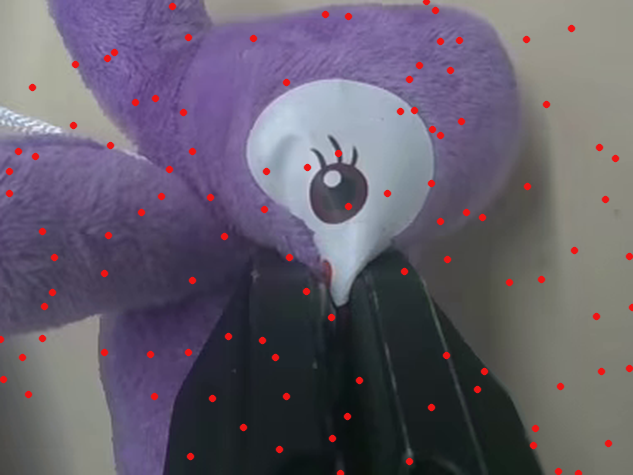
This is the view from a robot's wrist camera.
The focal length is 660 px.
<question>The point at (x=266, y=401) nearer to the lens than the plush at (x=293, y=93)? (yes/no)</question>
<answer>yes</answer>
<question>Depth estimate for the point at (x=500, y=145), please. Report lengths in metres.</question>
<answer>about 0.102 m</answer>
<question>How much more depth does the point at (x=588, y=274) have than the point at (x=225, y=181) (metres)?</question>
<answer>about 0.034 m</answer>
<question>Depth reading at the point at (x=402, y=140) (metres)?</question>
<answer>about 0.090 m</answer>
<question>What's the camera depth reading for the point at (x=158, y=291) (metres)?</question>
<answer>about 0.095 m</answer>
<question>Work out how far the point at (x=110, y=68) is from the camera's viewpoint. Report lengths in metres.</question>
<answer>about 0.110 m</answer>
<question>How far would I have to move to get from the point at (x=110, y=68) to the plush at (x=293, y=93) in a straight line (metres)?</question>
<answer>about 0.038 m</answer>
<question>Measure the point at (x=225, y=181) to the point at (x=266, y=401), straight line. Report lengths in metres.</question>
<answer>about 0.040 m</answer>
